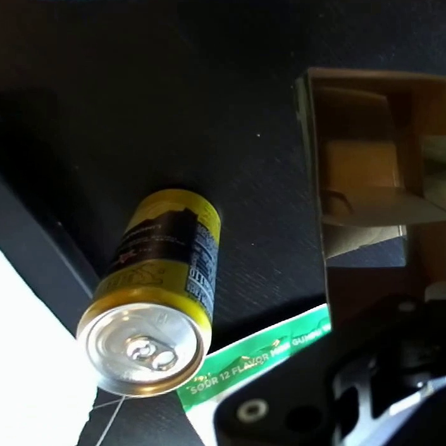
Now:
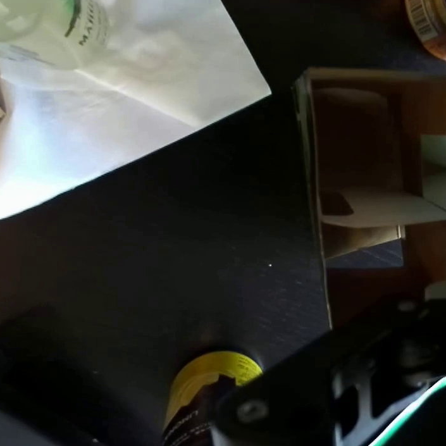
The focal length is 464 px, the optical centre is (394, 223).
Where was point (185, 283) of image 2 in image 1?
[179, 121]
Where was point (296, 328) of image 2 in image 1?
[261, 198]
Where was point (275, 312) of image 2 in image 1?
[248, 177]
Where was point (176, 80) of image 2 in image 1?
out of view
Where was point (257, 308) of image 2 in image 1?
[234, 168]
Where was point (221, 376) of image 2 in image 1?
[187, 209]
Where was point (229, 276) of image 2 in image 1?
[220, 131]
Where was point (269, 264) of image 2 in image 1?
[258, 134]
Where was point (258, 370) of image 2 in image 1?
[217, 220]
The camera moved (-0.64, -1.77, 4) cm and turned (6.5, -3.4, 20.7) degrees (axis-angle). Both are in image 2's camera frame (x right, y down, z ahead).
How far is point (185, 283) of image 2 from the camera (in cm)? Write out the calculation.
Same point in image 1: (179, 121)
Lens distortion: small
Corrected for the turn = (179, 121) rotated by (-6.5, 3.4, -20.7) degrees = (201, 250)
Shift in y = 250 − 283 = -33 px
Pixels from centre = 250 − 223 = 27 px
Depth = (focal length × move down − pixels from centre × move ahead) ÷ shift = (464 × (-1.77) − 27 × 4) ÷ (-33) = (-821.28 − 108) ÷ (-33) = -929.28 ÷ (-33) = 28.2 cm
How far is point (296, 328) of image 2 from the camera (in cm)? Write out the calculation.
Same point in image 1: (261, 198)
Lens distortion: small
Corrected for the turn = (261, 198) rotated by (-6.5, 3.4, -20.7) degrees = (298, 293)
Shift in y = 293 − 328 = -35 px
Pixels from centre = 293 − 223 = 70 px
Depth = (focal length × move down − pixels from centre × move ahead) ÷ shift = (464 × (-1.77) − 70 × 4) ÷ (-35) = (-821.28 − 280) ÷ (-35) = -1101.28 ÷ (-35) = 31.5 cm
